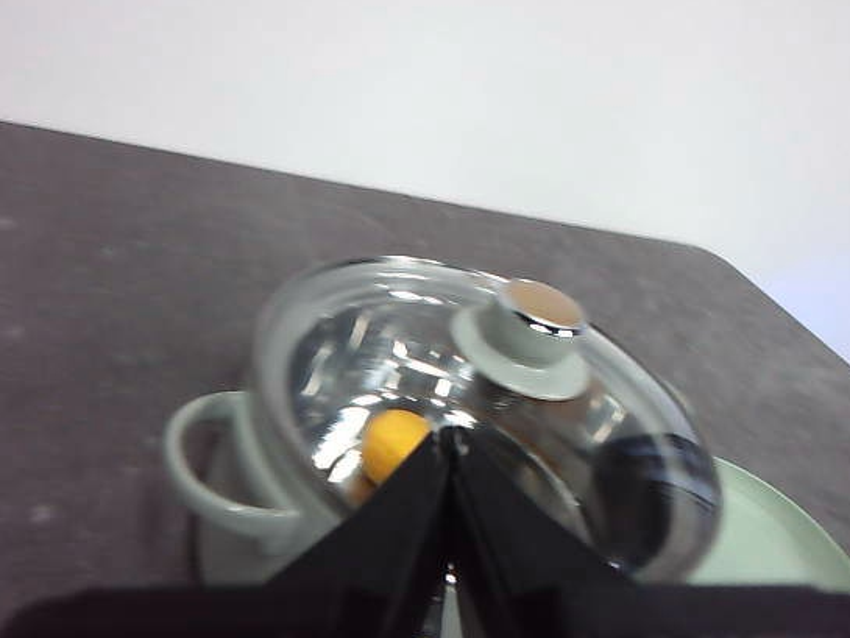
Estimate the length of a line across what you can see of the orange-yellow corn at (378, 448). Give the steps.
True size ≈ 4.0 cm
Opposite edges: (360, 468), (413, 412)
Apparent size = √((413 − 360)² + (468 − 412)²) = 77 px
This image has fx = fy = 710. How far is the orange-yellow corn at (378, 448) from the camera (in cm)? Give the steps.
Distance = focal length × true size ÷ apparent size = 710 × 4.0 ÷ 77 = 36.9 cm
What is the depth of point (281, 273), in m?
0.644
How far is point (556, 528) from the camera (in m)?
0.092
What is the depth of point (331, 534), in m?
0.090
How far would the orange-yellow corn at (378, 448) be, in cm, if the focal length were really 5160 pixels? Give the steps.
Distance = focal length × true size ÷ apparent size = 5160 × 4.0 ÷ 77 = 268.1 cm
